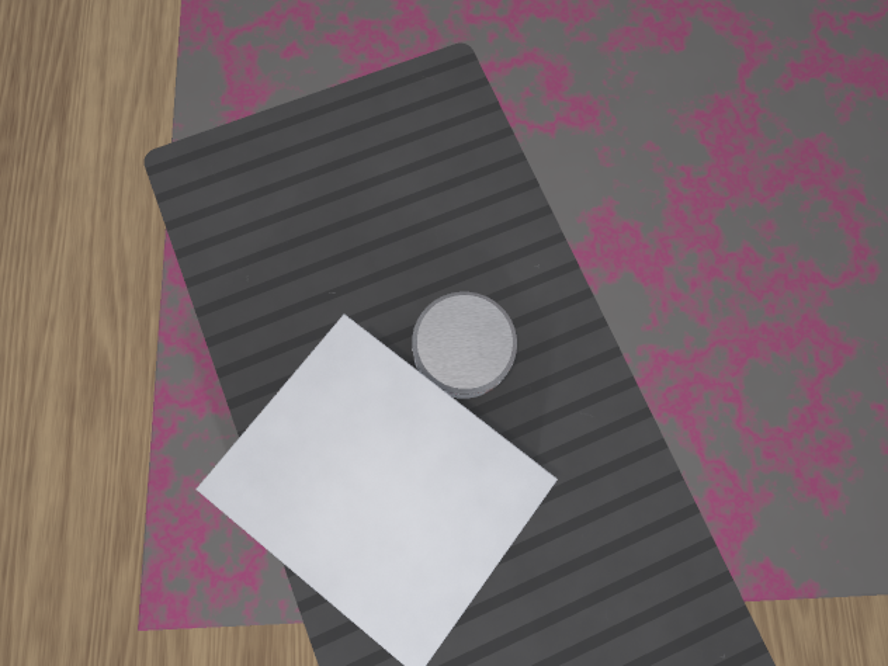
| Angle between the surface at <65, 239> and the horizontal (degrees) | 0 |
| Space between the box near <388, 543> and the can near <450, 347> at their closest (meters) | 0.007 |
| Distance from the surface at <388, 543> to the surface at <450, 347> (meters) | 0.161 |
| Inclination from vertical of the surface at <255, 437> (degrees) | 90 |
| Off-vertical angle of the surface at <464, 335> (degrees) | 90 |
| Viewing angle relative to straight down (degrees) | 13 |
